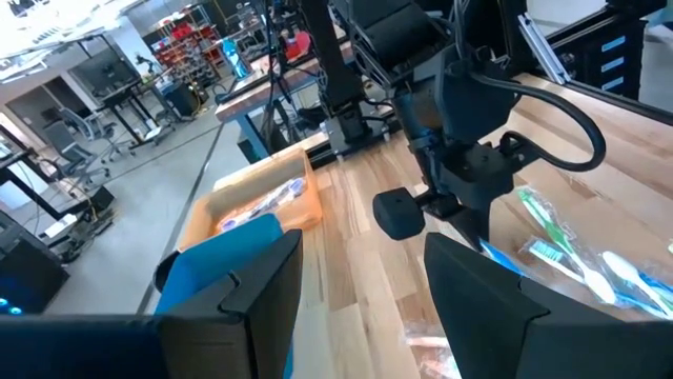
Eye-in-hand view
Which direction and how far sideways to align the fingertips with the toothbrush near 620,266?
It comes to 24.9 cm right.
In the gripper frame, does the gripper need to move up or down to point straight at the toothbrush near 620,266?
Move down.
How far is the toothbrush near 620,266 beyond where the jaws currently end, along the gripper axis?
That'd be 17.3 cm.
